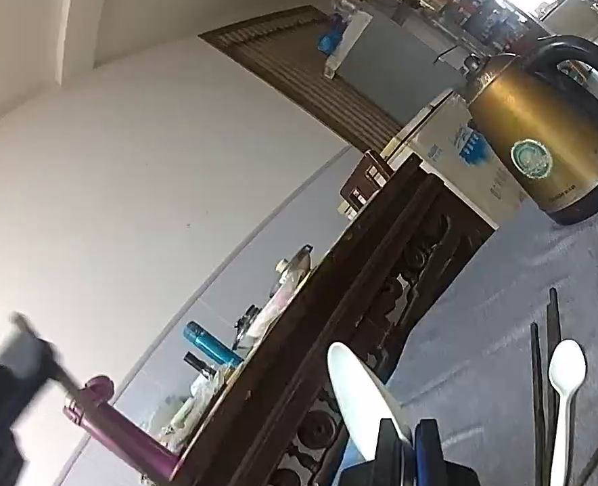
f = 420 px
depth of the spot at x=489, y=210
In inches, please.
70.6

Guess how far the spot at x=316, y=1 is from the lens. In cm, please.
401.1

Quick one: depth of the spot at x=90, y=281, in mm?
1581

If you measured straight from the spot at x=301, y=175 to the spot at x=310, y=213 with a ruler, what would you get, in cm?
27.3

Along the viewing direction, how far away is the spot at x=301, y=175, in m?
2.371

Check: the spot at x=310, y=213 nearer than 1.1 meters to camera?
no

